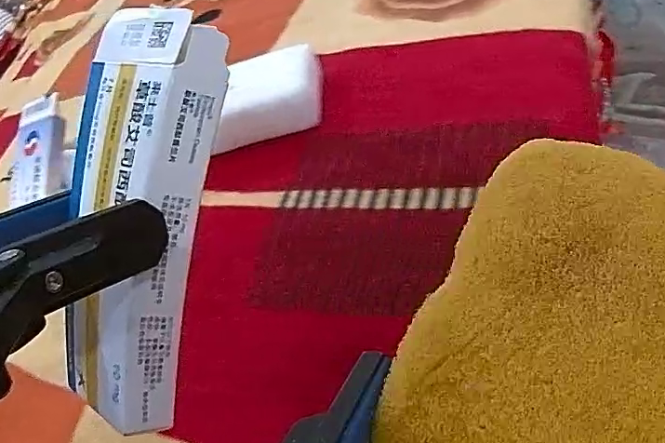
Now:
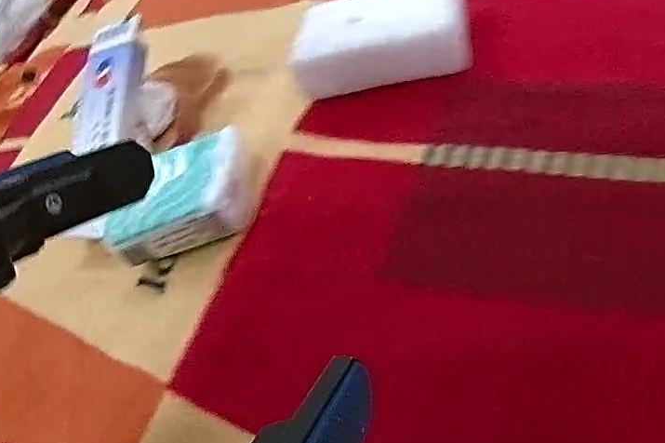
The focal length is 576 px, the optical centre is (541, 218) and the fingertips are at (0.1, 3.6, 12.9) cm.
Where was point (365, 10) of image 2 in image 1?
[239, 79]
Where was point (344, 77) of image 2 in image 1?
[220, 138]
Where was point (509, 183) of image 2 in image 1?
[348, 219]
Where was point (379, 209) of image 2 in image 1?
[245, 248]
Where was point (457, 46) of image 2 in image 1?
[309, 105]
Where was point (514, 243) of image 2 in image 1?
[348, 267]
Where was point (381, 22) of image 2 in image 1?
[250, 89]
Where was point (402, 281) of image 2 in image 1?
[260, 304]
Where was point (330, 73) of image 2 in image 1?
[209, 136]
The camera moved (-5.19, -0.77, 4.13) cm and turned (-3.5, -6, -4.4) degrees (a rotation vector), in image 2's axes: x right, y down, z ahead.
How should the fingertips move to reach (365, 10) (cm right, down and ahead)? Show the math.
Match in image 1: (239, 79)
Lens distortion: too large to triangulate
Estimated depth ≈ 27.4 cm
Right of the camera ≈ -9.1 cm
Down from the camera ≈ -10.7 cm
From the fingertips = (right, down, depth) − fingertips = (-9.1, -10.7, 27.4) − (0.1, 3.6, 12.9) = (-9.2, -14.3, 14.5) cm
Would closing now pinch that exact spot? no
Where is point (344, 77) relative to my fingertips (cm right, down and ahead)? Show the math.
Match in image 1: (220, 138)
Lens distortion: too large to triangulate
Estimated depth ≈ 26.8 cm
Right of the camera ≈ -9.8 cm
Down from the camera ≈ -7.0 cm
From the fingertips = (right, down, depth) − fingertips = (-9.8, -7.0, 26.8) − (0.1, 3.6, 12.9) = (-9.9, -10.6, 13.9) cm
Would closing now pinch that exact spot? no
